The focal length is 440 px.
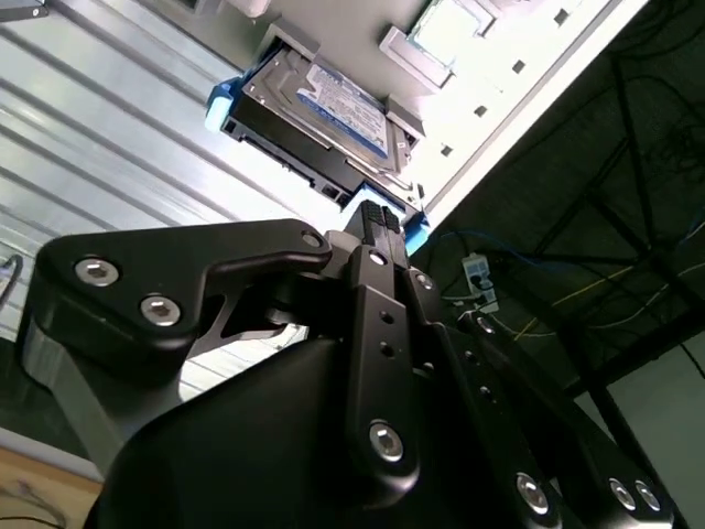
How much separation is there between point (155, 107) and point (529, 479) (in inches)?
14.53

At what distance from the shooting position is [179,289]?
0.08m

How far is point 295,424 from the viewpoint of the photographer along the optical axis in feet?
0.23

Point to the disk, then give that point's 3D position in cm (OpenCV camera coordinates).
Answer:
(321, 105), at (-1.6, -8.4, 23.3)

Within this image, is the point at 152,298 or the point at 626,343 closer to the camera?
the point at 152,298

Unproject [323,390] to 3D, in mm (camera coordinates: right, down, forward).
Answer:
(-5, 23, 78)

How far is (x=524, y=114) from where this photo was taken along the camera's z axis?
34.0 cm

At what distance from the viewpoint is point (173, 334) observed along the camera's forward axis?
70 millimetres

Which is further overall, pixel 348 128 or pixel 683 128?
pixel 683 128

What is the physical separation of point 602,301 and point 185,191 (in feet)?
4.87

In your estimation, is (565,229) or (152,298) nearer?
(152,298)

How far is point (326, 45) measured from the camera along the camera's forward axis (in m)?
0.31

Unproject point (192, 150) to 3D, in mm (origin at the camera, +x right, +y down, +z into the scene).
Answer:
(-134, -94, 365)

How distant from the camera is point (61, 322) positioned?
0.07m

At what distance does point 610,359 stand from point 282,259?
1792 mm

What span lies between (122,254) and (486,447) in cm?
7.2

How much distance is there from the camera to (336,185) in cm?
21.2

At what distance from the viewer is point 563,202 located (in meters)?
1.27
